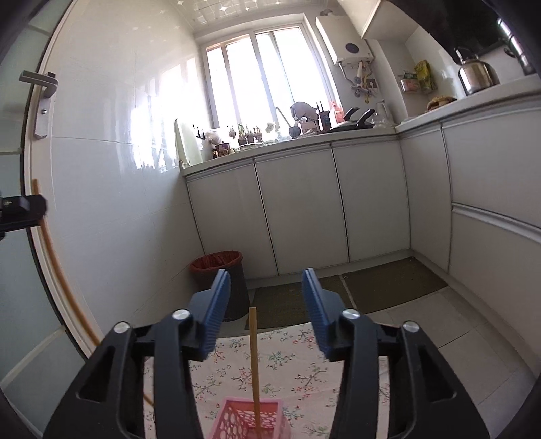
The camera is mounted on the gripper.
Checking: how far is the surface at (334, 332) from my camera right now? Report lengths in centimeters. 7.0 centimeters.
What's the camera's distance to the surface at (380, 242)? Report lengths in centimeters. 104.1 centimeters.
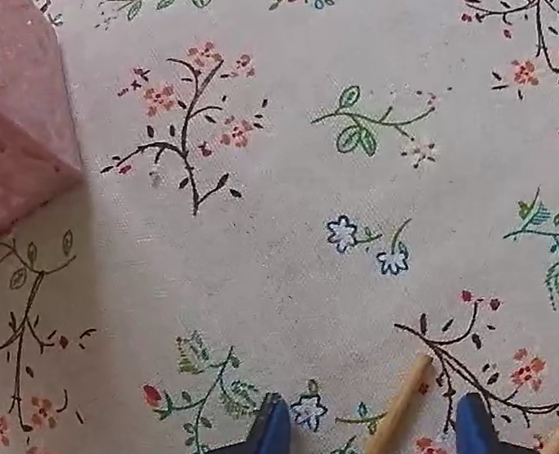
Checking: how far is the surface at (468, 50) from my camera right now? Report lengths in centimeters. 14.5 centimeters.
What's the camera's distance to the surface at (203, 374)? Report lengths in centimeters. 13.1 centimeters.
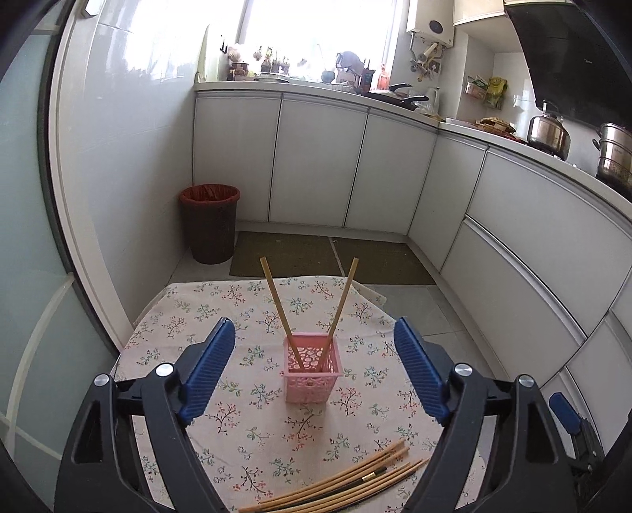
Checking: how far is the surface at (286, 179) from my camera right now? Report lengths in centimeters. 112.0 centimeters.
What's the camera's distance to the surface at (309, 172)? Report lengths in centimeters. 111.1 centimeters.
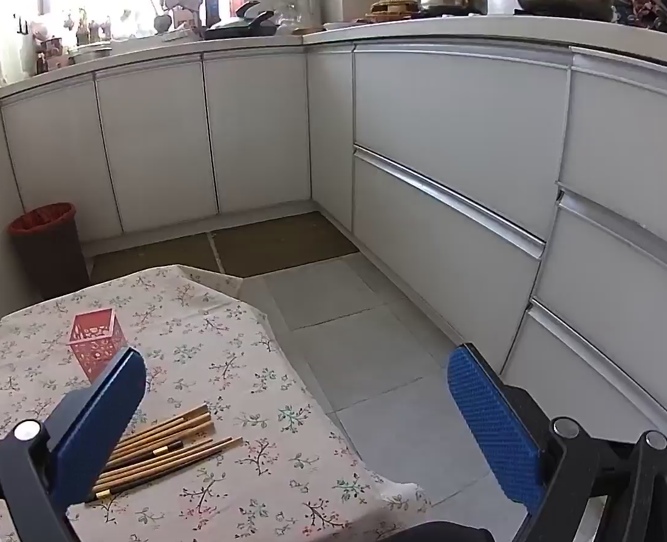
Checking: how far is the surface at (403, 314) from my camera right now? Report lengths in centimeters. 108.3 centimeters.
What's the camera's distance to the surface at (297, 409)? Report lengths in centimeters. 49.0 centimeters.
